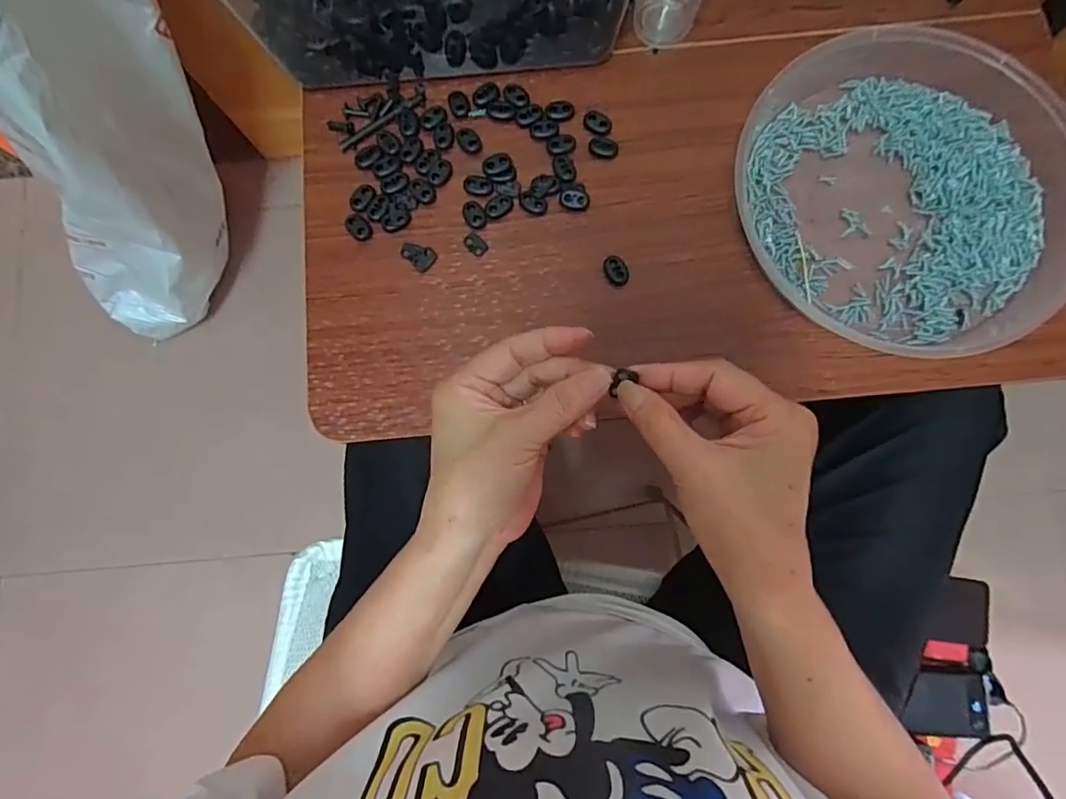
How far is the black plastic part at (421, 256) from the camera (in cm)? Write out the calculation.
Edge pixels: (405, 242), (431, 268)
Physical span: about 2.7 cm
Span in the image = sqrt((431 - 405)^2 + (268 - 242)^2) = 37 px
Focal length: about 560 px
Distance = focal length * physical span / span in the image = 560 * 2.7 / 37 = 40.9 cm
